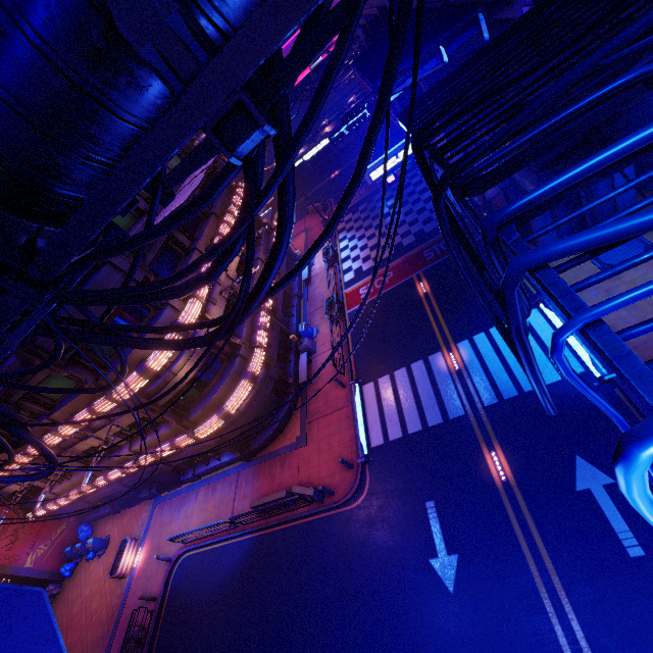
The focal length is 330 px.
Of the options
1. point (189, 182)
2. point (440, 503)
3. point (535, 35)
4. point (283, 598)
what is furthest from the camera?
point (189, 182)

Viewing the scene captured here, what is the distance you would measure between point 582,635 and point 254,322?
63.1ft

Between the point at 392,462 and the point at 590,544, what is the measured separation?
730 cm

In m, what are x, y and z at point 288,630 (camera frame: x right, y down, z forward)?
(-1.61, 12.75, 13.72)

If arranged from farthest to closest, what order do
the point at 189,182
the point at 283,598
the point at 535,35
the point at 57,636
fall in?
the point at 189,182 > the point at 283,598 > the point at 57,636 > the point at 535,35

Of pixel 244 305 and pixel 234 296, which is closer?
pixel 244 305

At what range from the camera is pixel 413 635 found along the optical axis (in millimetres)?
11172

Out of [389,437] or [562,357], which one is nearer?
[562,357]

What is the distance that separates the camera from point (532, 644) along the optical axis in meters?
9.46

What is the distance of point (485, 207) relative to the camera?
66.6 ft

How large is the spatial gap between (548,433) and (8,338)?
15.3 meters

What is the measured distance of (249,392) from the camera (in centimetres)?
1925

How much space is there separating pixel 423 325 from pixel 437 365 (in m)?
2.98

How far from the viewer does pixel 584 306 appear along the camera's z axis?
4.95ft

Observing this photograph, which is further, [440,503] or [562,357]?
[440,503]

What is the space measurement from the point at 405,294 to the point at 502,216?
20.1 metres

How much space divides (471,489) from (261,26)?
1477 centimetres

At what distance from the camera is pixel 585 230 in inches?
69.8

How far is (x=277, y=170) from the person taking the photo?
3332 mm

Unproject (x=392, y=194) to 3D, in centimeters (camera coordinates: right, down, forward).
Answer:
(628, -1261, 3117)

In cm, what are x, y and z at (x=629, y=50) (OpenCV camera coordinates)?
(216, -197, 233)

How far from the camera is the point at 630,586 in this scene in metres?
9.02

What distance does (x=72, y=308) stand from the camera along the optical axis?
13398mm
